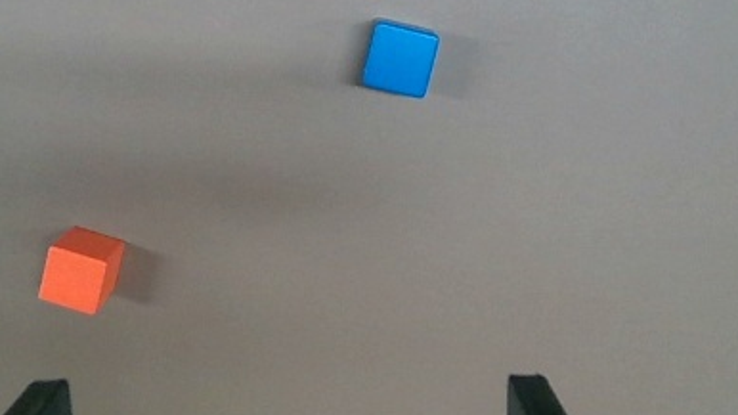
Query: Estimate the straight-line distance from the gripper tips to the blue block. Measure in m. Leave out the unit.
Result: 0.41
